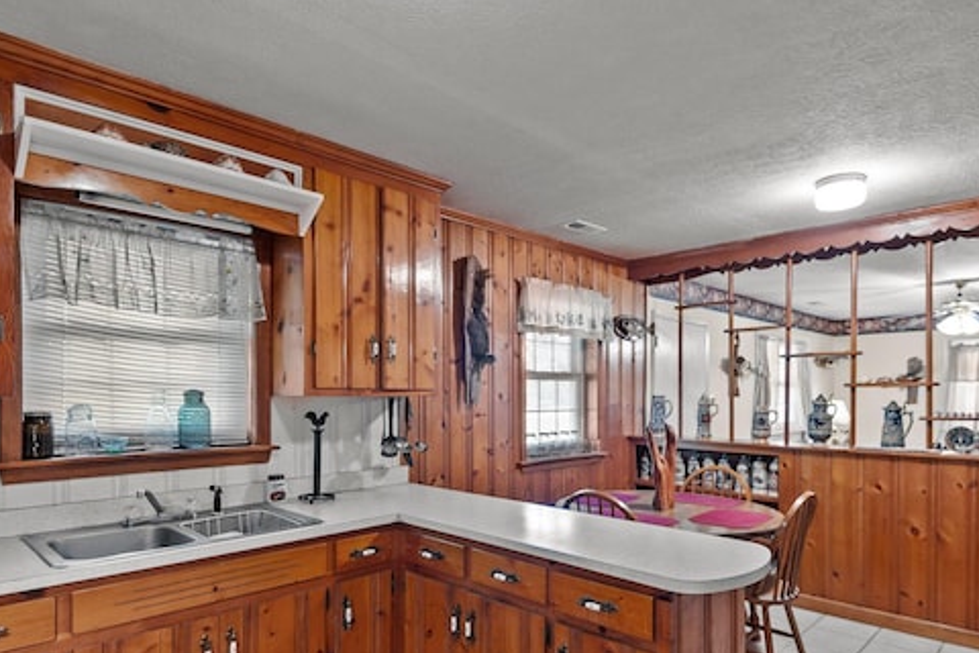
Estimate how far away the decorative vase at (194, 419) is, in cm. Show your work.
Edge pixels: (194, 389), (194, 448)
Physical size ~ 24.9 cm
Size in the image = 448 - 389 = 59 px
Focal length ~ 650 px
Distance from the camera = focal length * physical size / size in the image = 650 * 24.9 / 59 = 274.3 cm
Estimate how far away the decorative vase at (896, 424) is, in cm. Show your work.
Edge pixels: (896, 400), (891, 447)
Physical size ~ 30.2 cm
Size in the image = sqrt((896 - 891)**2 + (447 - 400)**2) = 47 px
Distance from the camera = focal length * physical size / size in the image = 650 * 30.2 / 47 = 417.7 cm
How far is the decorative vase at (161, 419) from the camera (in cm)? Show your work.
Edge pixels: (163, 388), (159, 450)
Physical size ~ 25.5 cm
Size in the image = sqrt((163 - 159)**2 + (450 - 388)**2) = 62 px
Distance from the camera = focal length * physical size / size in the image = 650 * 25.5 / 62 = 267.3 cm
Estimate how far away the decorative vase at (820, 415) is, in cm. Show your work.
Edge pixels: (823, 394), (817, 444)
Physical size ~ 33.8 cm
Size in the image = sqrt((823 - 817)**2 + (444 - 394)**2) = 50 px
Distance from the camera = focal length * physical size / size in the image = 650 * 33.8 / 50 = 439.4 cm
